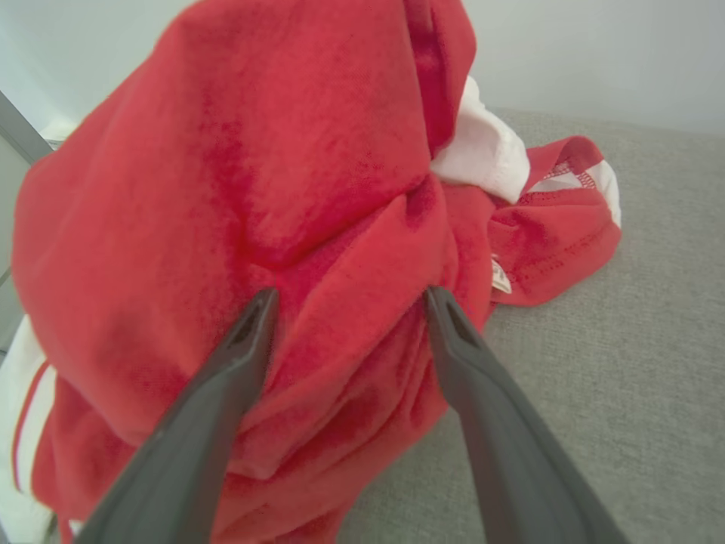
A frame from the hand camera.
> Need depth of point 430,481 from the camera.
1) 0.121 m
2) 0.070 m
1) 0.121 m
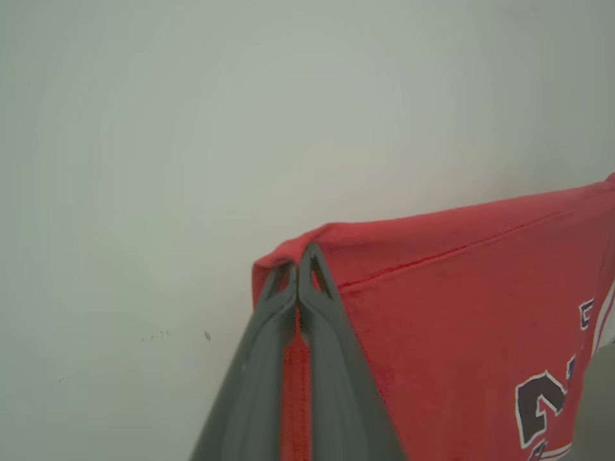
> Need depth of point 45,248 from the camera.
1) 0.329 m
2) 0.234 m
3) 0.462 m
2) 0.234 m
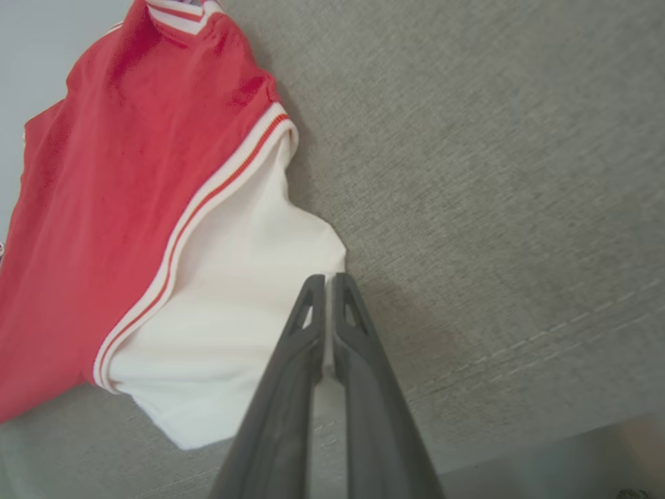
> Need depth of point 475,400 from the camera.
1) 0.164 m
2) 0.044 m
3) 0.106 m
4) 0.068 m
3) 0.106 m
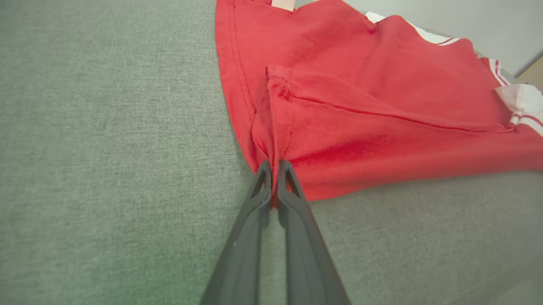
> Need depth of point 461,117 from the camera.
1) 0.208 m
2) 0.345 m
1) 0.208 m
